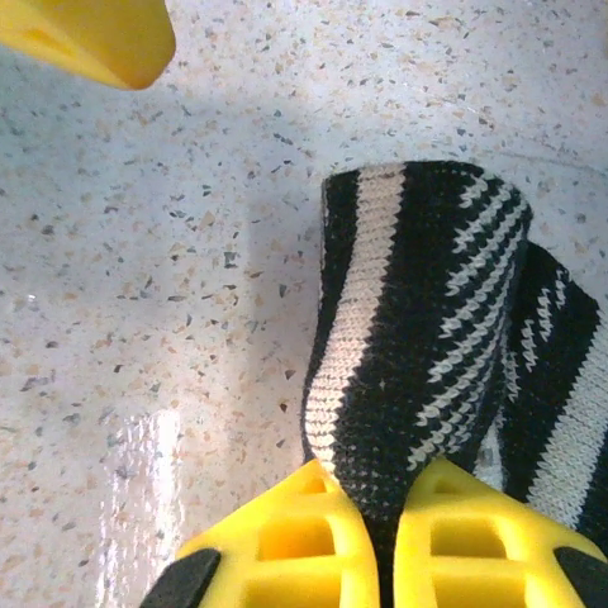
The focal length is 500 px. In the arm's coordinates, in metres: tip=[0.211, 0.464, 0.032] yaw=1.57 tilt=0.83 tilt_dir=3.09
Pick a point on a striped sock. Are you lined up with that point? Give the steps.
Striped sock: at (460, 347)
Going straight down, the gripper lands at: (381, 495)
Gap right in the picture ≈ 0.012 m
Gap up in the picture ≈ 0.022 m
Picture right, in the arm's axes = (cos(yaw), sin(yaw)) = (cos(1.57), sin(1.57)) = (0.001, 1.000)
Picture up, in the arm's axes = (-sin(yaw), cos(yaw)) = (-1.000, 0.001)
Move = gap right × picture right + gap up × picture up = 0.012 × (0.001, 1.000) + 0.022 × (-1.000, 0.001) = (-0.022, 0.012) m
Goal = tip + move = (0.211, 0.464) + (-0.022, 0.012) = (0.189, 0.476) m
Distance to move = √((-0.022)² + 0.012²) = 0.025 m
Lined up (within 0.02 m)? 0.025 ≥ 0.02, so no
